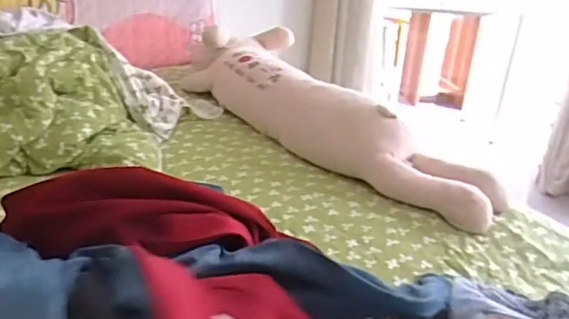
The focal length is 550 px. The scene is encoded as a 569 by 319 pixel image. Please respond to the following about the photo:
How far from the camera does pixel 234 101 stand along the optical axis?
1.771m

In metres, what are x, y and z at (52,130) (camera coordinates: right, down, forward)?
(-0.558, -0.071, 1.326)

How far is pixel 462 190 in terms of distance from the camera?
1224mm

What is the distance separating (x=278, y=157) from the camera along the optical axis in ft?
4.952

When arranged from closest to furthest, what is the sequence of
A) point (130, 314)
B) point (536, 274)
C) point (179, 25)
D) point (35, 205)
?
1. point (130, 314)
2. point (35, 205)
3. point (536, 274)
4. point (179, 25)

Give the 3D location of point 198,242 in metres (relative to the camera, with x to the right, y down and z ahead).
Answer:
(-0.131, 0.126, 0.839)

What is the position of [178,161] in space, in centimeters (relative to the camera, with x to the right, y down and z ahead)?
(-28.0, 0.5, 145.5)

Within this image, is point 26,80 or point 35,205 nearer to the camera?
point 35,205

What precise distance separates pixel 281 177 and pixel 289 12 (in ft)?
5.039

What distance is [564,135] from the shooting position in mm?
2620

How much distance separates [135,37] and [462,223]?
147.8cm

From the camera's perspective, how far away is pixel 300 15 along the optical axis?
107.02 inches

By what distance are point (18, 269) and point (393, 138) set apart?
2.975 ft

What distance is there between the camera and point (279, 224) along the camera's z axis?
118.8cm

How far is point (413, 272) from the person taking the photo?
41.21 inches

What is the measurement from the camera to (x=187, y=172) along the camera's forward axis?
1398 millimetres

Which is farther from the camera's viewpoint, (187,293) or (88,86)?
(88,86)

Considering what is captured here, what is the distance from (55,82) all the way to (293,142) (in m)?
0.641

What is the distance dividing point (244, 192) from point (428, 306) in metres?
0.682

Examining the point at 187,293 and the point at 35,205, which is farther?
the point at 35,205

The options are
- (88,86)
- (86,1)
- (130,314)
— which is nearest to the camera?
(130,314)

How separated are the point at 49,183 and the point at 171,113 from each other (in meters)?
0.703

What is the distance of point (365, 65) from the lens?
266.2cm
